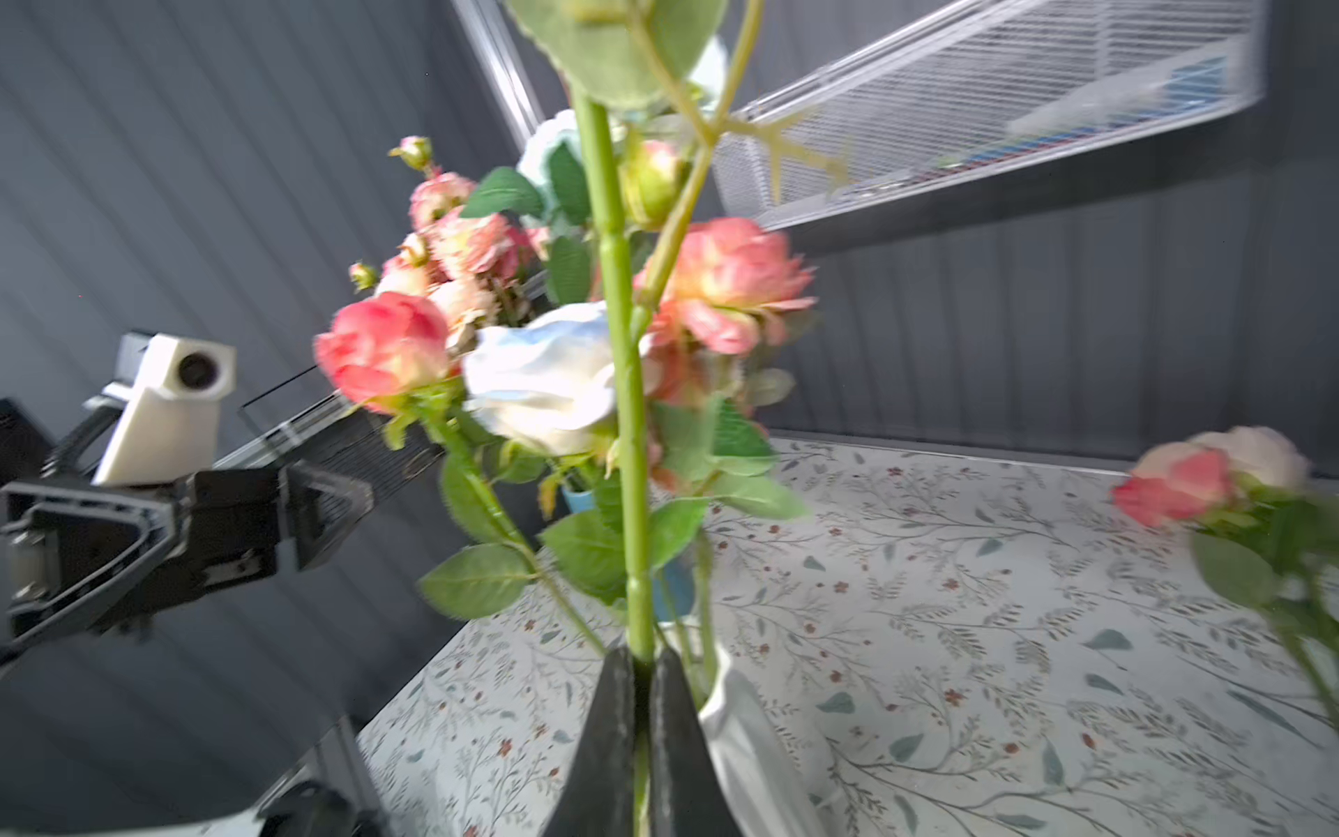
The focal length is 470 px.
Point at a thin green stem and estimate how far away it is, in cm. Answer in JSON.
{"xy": [593, 117], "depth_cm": 6.5}
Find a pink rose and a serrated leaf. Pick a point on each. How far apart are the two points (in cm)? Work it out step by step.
Pink rose: at (383, 344), depth ≈ 24.8 cm
Serrated leaf: at (476, 585), depth ≈ 23.8 cm
Difference across the image ≈ 12.7 cm
Depth difference = 24.8 - 23.8 = 1.0 cm
Distance = sqrt(difference across the image^2 + depth difference^2) = sqrt(12.7^2 + 1.0^2) = 12.7 cm
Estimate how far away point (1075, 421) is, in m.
0.550
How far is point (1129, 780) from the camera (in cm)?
32.4
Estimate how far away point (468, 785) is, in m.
0.527
